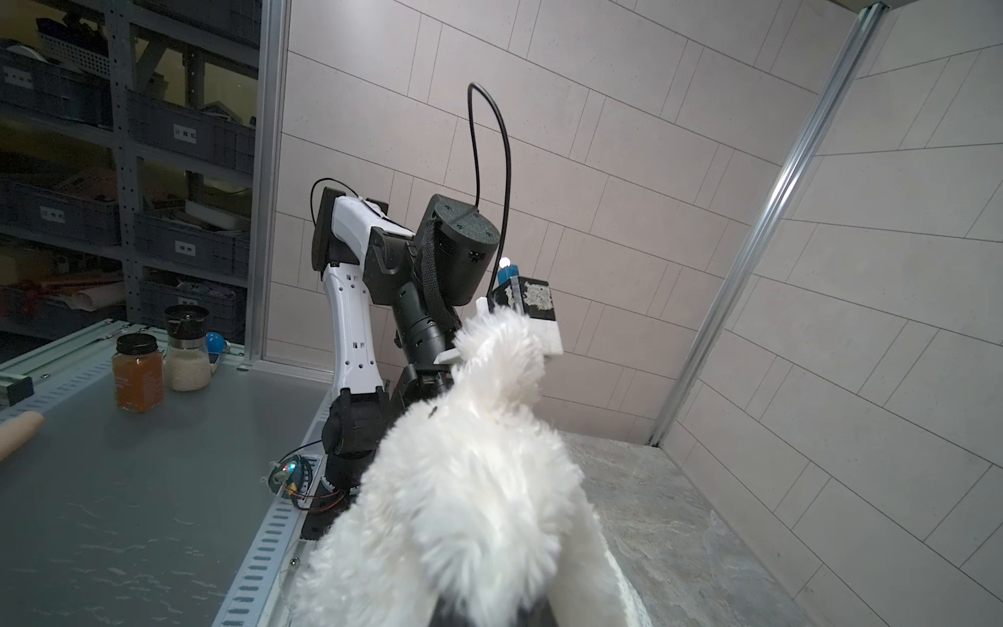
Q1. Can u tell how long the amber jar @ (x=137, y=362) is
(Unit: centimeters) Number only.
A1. 11.3

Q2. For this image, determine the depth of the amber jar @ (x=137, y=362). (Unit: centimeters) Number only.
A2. 51.6

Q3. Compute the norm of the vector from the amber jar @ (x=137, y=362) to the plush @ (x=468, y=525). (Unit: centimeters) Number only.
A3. 67.0

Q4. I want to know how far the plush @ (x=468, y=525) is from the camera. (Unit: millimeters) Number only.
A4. 74

